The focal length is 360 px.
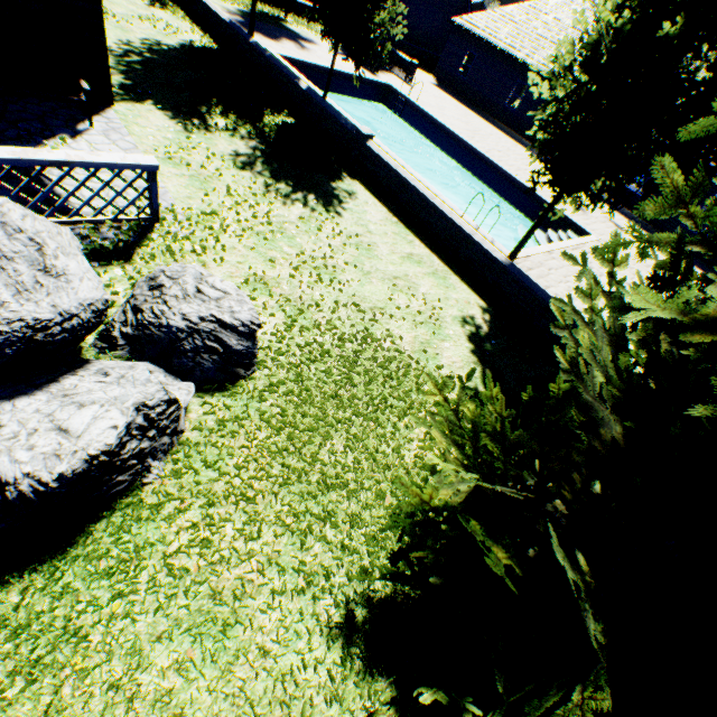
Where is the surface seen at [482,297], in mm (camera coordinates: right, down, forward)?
(2973, -1466, 8609)

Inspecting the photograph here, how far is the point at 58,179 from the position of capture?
16.4ft

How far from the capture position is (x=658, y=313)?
2018mm

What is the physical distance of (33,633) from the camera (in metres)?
2.68

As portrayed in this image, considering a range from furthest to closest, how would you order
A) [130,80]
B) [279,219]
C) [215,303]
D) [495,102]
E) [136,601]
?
[495,102] → [130,80] → [279,219] → [215,303] → [136,601]

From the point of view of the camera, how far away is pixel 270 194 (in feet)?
26.9

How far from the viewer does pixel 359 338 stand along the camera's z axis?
20.2 feet

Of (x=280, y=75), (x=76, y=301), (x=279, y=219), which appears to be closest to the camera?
(x=76, y=301)

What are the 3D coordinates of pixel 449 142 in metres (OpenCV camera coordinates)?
(4.85, -11.45, 19.03)

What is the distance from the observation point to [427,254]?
9.01m

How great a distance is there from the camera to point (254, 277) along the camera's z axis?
614 centimetres

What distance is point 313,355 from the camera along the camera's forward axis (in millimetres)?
5516

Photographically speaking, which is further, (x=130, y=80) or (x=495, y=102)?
(x=495, y=102)

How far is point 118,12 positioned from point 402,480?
1821cm

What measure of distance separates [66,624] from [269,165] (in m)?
9.39

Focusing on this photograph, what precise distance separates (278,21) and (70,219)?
23.6m

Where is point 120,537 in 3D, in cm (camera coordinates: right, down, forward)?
(-217, 163, 327)

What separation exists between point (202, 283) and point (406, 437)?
355 centimetres

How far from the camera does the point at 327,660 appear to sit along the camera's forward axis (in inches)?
129

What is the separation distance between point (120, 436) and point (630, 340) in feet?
16.6

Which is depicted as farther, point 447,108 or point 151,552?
point 447,108

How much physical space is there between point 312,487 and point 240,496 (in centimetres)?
79
